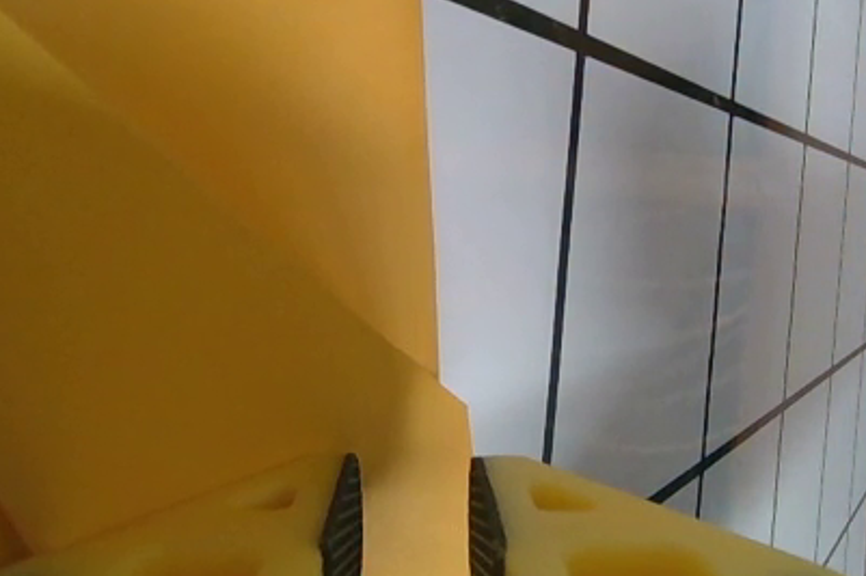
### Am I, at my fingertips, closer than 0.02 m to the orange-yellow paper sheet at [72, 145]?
No

